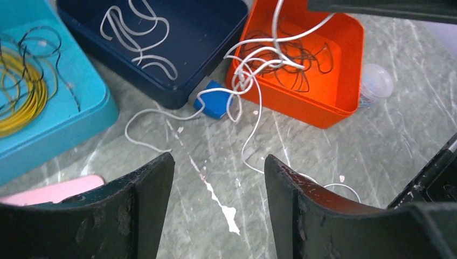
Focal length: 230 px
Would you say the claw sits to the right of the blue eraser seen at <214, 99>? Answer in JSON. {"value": true}
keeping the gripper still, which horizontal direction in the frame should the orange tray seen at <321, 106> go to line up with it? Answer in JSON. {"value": "left"}
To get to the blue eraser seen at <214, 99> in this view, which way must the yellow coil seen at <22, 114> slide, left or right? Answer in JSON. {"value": "right"}
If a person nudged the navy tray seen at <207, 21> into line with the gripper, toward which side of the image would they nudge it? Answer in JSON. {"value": "right"}
